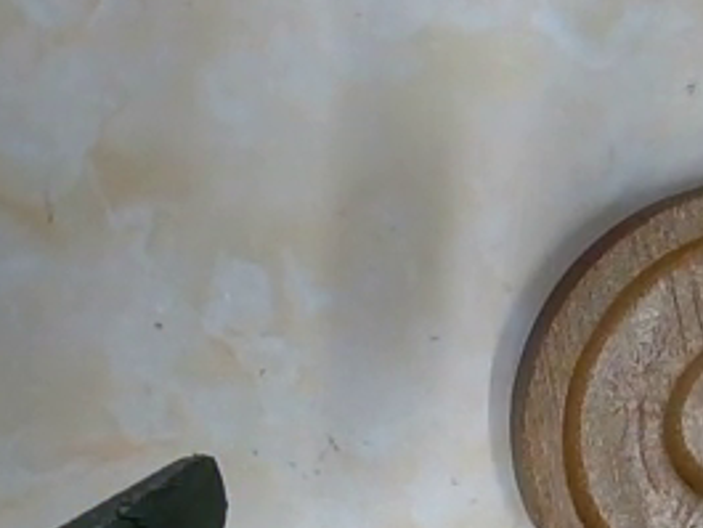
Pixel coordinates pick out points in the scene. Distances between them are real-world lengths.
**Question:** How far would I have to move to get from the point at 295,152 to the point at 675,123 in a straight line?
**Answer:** 8.3 centimetres or so.

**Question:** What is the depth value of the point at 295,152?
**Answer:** 22.0 centimetres, roughly.

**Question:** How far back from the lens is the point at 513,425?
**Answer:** It's 22.7 centimetres away.

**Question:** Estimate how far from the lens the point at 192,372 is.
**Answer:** Approximately 22.4 centimetres.

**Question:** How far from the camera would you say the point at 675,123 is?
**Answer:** The camera is 22.5 centimetres from the point at 675,123.

